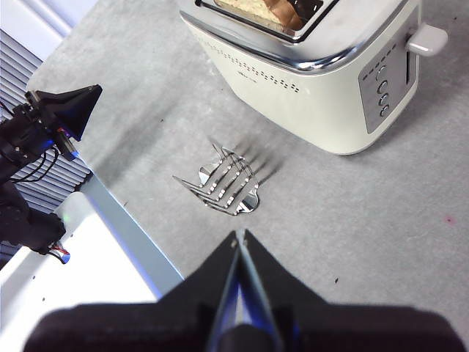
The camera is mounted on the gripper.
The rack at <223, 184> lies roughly 354 mm from the fingertips.
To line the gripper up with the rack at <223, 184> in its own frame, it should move 24 mm to the left and 113 mm down.
